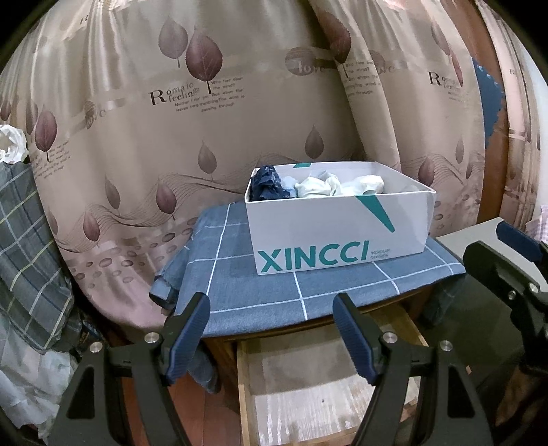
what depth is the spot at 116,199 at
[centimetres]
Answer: about 46.4 cm
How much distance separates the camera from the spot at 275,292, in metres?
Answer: about 0.285 m
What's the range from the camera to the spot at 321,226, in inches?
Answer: about 11.2 in
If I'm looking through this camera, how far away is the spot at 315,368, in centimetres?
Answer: about 35.3 cm
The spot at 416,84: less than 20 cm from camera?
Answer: no
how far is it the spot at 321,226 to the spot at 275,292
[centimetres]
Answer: about 11.1 cm
